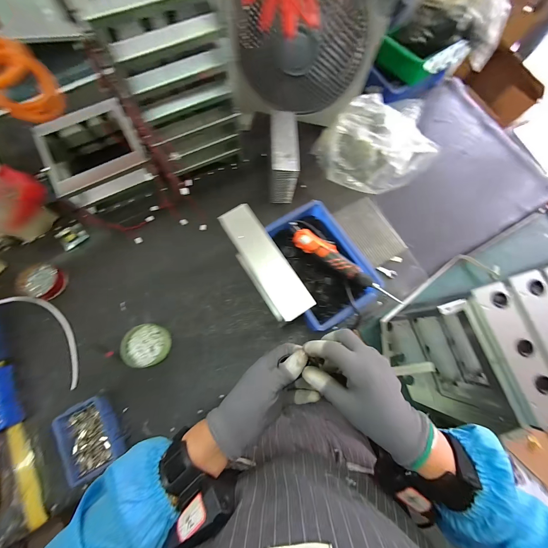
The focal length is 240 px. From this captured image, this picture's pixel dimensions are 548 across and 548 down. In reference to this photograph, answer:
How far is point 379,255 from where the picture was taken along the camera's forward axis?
664 mm

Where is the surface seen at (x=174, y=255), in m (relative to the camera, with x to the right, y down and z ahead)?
(-0.268, -0.051, 0.638)

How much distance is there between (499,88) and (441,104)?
771 mm

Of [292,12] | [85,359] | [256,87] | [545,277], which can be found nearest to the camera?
[292,12]

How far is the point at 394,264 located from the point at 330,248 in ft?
0.764

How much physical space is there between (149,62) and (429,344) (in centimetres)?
89.5

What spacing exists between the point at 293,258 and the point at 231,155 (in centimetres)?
36.3

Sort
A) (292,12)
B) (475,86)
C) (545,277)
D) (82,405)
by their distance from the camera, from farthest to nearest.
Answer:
1. (475,86)
2. (82,405)
3. (545,277)
4. (292,12)

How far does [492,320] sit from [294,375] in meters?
0.370

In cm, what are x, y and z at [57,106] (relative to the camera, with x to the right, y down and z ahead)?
(-29.1, -22.4, 31.9)

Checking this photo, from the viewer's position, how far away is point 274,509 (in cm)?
22.0

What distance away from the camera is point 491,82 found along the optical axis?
1.270m

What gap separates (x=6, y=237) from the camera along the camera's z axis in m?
0.657

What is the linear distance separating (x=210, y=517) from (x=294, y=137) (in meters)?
0.707

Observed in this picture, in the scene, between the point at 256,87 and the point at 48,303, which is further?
the point at 256,87

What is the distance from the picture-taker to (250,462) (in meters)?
0.338

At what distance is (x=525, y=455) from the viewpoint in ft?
1.887

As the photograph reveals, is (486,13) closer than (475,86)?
Yes

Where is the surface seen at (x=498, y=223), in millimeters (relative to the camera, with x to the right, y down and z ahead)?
(693, -156, 732)

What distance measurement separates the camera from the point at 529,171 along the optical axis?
79.3 cm

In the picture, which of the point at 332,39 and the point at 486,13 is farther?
the point at 486,13

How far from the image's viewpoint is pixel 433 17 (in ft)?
2.160

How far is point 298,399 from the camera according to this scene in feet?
1.054
